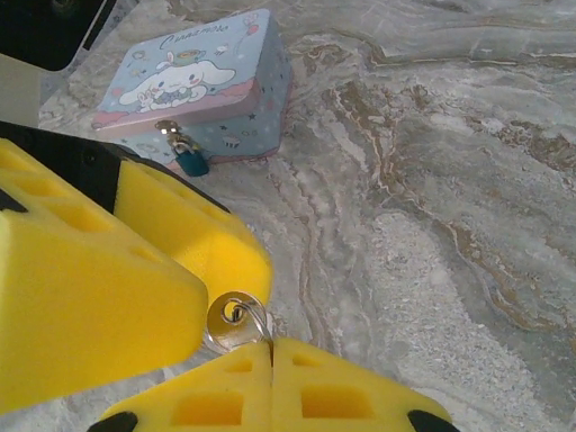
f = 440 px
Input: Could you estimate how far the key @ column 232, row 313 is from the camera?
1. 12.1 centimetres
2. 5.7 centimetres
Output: 1
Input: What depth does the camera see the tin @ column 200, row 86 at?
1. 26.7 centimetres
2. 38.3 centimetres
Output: 2
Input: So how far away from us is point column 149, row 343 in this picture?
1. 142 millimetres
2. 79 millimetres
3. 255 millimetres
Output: 2
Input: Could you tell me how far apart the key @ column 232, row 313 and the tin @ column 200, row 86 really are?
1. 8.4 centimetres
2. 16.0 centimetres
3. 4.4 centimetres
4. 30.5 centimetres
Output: 4
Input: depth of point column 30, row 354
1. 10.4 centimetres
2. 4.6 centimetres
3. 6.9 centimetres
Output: 3
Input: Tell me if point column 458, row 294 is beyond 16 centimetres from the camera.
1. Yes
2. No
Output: 1
